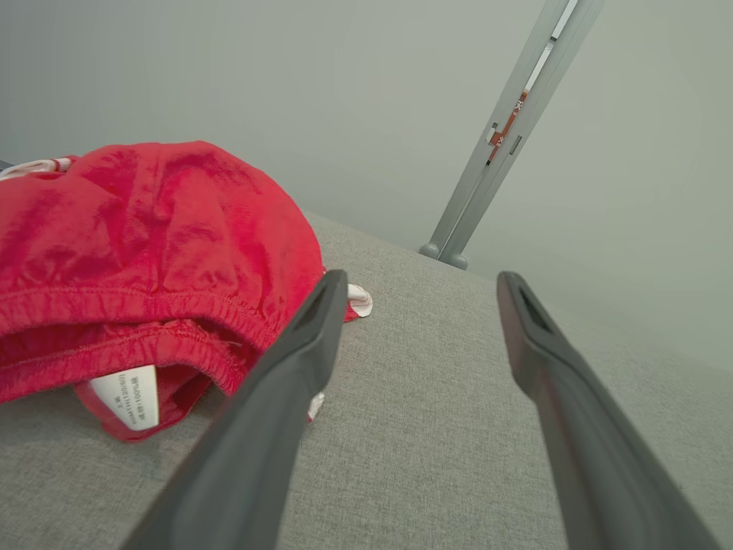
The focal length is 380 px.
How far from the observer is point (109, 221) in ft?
0.634

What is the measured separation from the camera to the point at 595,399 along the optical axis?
63mm

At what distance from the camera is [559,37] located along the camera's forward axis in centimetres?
53.2

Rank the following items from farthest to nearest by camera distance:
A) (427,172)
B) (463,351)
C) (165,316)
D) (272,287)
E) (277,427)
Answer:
(427,172) > (463,351) > (272,287) > (165,316) > (277,427)

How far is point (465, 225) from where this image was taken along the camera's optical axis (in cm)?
72.0

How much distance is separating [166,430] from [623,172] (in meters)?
0.750

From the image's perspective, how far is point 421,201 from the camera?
2.324 feet

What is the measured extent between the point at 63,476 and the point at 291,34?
0.635 m

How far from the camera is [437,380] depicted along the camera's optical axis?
11.08 inches

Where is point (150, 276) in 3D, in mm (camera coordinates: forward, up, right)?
(198, -1, -107)

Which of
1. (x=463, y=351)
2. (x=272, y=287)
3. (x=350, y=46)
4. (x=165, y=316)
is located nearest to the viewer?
(x=165, y=316)

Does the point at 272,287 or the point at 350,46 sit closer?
the point at 272,287

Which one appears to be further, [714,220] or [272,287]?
[714,220]

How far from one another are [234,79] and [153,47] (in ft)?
0.465

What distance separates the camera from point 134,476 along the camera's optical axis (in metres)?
0.185

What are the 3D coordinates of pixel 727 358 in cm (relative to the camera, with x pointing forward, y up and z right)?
(78.2, -20.4, 86.3)

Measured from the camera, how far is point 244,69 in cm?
63.6

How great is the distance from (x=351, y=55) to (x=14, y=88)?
63.5cm

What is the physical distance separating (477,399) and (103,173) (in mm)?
274

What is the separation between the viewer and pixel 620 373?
369 millimetres

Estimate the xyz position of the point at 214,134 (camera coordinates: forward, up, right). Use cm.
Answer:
(70.2, 25.8, -27.5)

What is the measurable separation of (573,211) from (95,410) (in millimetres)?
736

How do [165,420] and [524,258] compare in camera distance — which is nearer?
[165,420]
